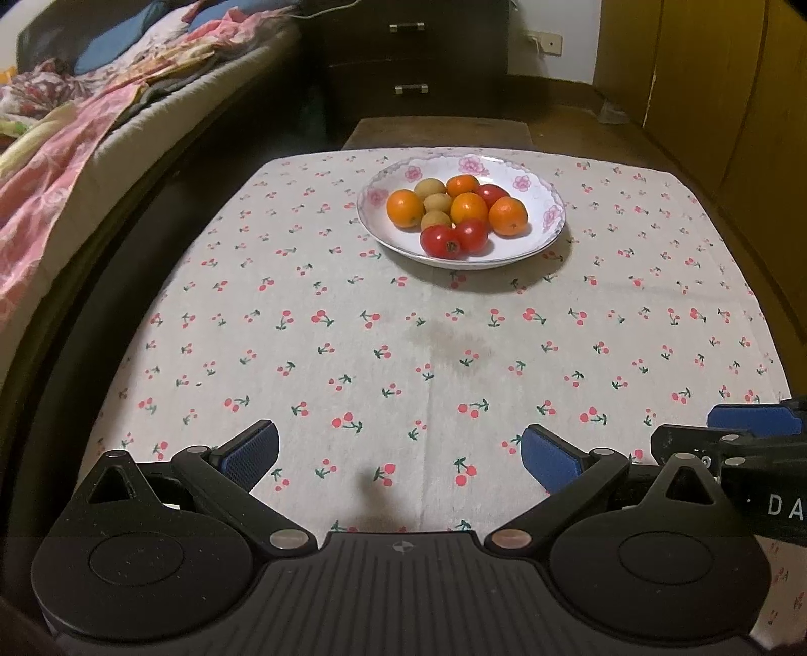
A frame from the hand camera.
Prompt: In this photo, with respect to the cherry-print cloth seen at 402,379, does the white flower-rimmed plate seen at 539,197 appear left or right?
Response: right

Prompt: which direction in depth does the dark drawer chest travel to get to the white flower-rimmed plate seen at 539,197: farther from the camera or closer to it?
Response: closer

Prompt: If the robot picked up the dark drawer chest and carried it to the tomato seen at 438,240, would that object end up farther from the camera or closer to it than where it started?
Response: closer

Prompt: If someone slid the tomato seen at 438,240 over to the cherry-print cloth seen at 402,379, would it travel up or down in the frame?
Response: down

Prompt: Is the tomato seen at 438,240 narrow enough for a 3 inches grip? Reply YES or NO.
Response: YES

